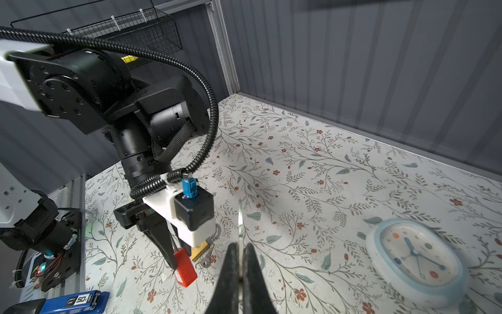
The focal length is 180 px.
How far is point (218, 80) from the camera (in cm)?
87.7
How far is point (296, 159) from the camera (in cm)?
47.8
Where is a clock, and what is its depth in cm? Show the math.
Pixel: (415, 262)
Opposite edges: (395, 289), (440, 238)
Apparent span = √((440 − 395)² + (289 − 238)²) = 68 px
Real span ≈ 9.9 cm
Distance from the camera = focal length × real span ÷ apparent span = 180 × 9.9 ÷ 68 = 26.2 cm
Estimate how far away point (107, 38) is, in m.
0.564
